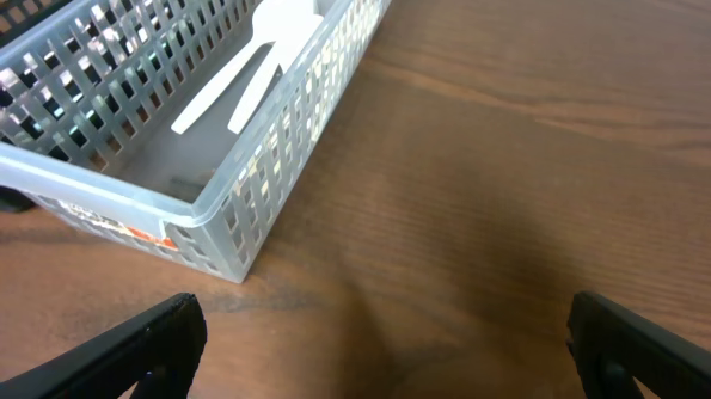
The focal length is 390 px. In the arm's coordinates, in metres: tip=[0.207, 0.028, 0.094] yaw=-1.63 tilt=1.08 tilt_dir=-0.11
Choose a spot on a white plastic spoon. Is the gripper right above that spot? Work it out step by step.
White plastic spoon: at (284, 51)
Spot straight below the gripper: (359, 394)
Error right in the image: about -0.067 m
Error up in the image: about 0.233 m
Image right, in the arm's axes = (cos(yaw), sin(yaw)) = (cos(-1.63), sin(-1.63)) = (-0.059, -0.998)
Image up, in the arm's axes = (-sin(yaw), cos(yaw)) = (0.998, -0.059)
Move = error right * image right + error up * image up = -0.067 * (-0.059, -0.998) + 0.233 * (0.998, -0.059) = (0.236, 0.053) m
New position = tip + move = (0.207, 0.028) + (0.236, 0.053) = (0.443, 0.081) m
Distance to move = sqrt(0.236^2 + 0.053^2) = 0.242 m
Lined up (within 0.02 m)? 0.242 >= 0.02, so no
